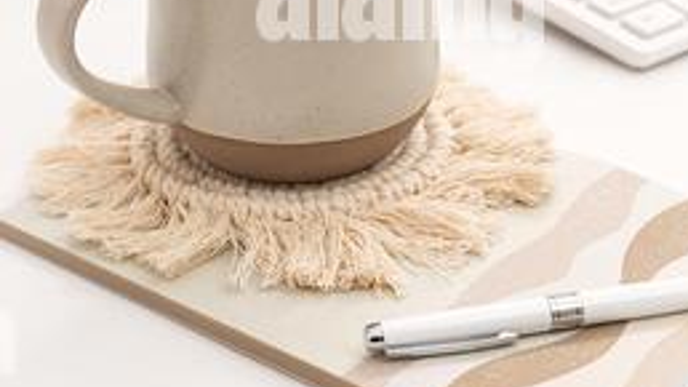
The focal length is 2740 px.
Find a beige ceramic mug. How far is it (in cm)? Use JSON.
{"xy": [273, 6], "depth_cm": 90.5}
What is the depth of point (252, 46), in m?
0.911
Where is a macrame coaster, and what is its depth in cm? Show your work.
Location: (297, 225)
Endpoints: (46, 209), (548, 188)
Span in the image = sqrt((548 - 46)**2 + (209 - 188)**2) = 502 px
Physical span ~ 17.2 cm
Depth = focal length * physical span / span in the image = 2740 * 17.2 / 502 = 93.9 cm
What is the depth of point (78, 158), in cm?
97.1
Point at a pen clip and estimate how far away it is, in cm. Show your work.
Location: (452, 345)
Endpoints: (385, 353), (518, 337)
Span in the image = sqrt((518 - 385)**2 + (353 - 337)**2) = 134 px
Physical span ~ 4.3 cm
Depth = focal length * physical span / span in the image = 2740 * 4.3 / 134 = 87.9 cm
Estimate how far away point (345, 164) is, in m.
0.937
